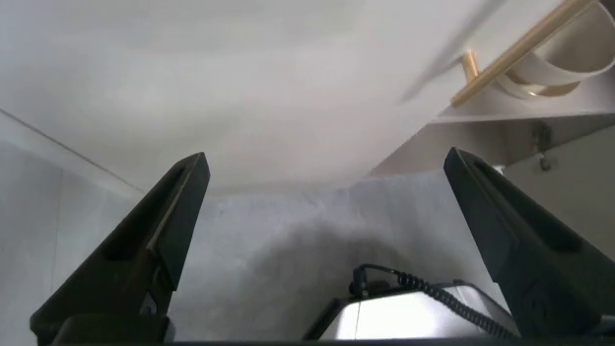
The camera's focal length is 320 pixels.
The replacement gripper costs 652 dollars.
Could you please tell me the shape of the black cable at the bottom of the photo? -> Coiled, like a spiral
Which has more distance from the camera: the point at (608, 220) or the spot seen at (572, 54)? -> The point at (608, 220)
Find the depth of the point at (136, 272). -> 7.7 cm
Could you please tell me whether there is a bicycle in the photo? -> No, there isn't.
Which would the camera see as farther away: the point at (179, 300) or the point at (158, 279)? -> The point at (179, 300)
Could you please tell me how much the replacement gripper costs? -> 652 dollars
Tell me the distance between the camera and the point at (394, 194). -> 80.9 cm
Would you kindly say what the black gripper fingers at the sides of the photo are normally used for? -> They are normally used for grasping and holding objects.
